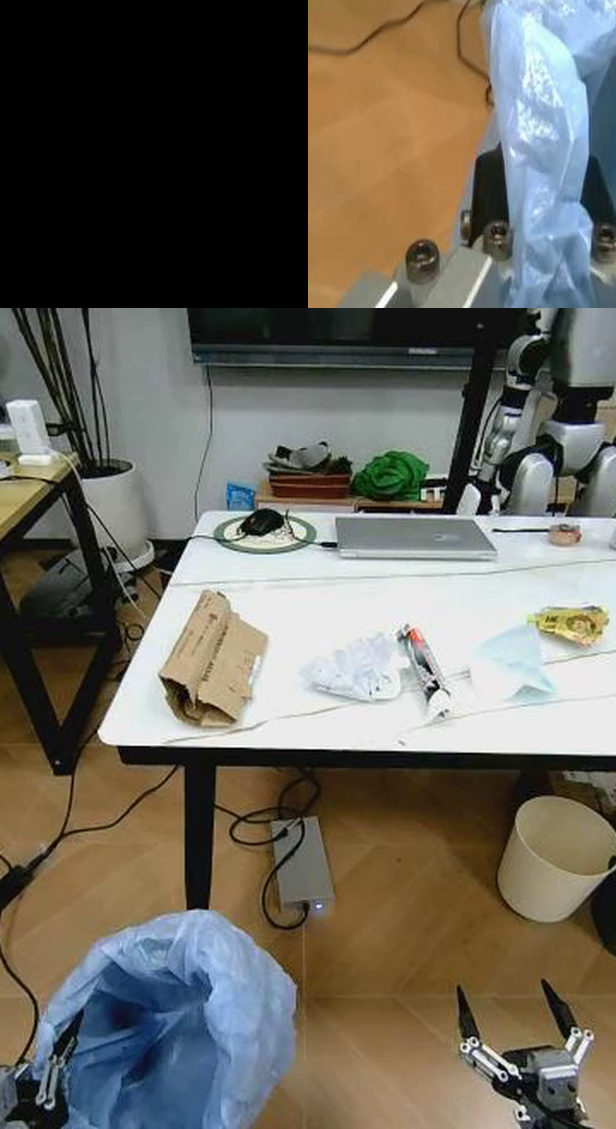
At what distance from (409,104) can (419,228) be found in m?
0.256

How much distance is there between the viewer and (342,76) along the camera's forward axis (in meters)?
0.883

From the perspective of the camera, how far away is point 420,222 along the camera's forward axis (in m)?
0.715

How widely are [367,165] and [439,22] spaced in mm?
444

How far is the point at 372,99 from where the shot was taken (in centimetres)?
86.2

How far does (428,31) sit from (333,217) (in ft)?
1.637

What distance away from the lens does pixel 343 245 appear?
0.665 meters

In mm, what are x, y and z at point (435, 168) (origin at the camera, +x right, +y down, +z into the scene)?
(-51, 24, 790)

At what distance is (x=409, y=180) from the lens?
0.761m

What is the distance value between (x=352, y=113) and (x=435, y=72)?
22.4 centimetres

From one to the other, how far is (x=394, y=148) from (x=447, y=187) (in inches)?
5.03

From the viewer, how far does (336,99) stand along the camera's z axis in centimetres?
84.2

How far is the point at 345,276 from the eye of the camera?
2.087 ft

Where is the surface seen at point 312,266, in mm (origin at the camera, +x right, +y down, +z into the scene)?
(-239, 136, 636)

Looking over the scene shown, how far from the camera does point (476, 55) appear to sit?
1.021m

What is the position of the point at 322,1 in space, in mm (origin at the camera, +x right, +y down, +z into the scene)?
(-360, -299, 1016)

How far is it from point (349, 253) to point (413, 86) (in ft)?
1.181

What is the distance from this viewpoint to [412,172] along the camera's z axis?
30.45 inches
